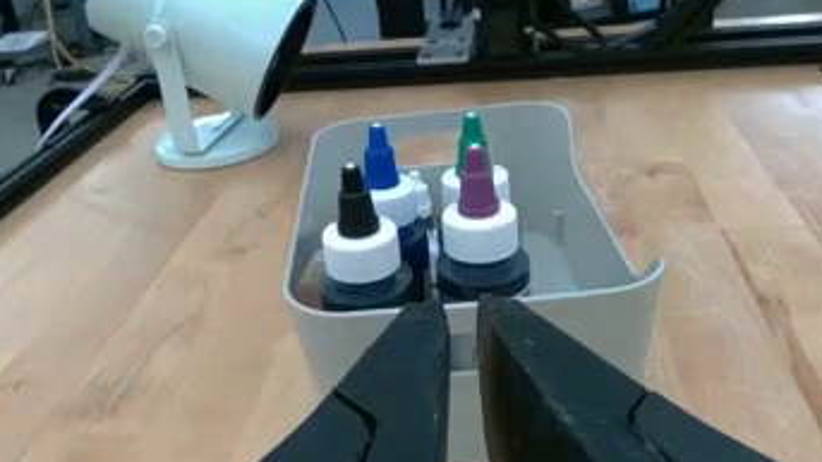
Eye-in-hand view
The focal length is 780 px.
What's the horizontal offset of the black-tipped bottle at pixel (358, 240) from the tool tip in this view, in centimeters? Left: 2.0 centimeters
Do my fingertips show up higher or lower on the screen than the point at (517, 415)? Higher
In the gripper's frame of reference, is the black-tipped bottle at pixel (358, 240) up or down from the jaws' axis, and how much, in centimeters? Down: 6.2 centimeters
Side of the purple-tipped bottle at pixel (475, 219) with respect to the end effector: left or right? Right
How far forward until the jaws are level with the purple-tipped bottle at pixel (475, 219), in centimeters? 16.8 centimeters
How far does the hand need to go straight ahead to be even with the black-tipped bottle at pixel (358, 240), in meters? 0.164 meters
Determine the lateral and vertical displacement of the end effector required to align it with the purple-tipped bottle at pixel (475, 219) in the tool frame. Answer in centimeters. Right: 2.4 centimeters, down: 5.5 centimeters
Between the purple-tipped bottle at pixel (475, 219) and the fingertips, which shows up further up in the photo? The purple-tipped bottle at pixel (475, 219)
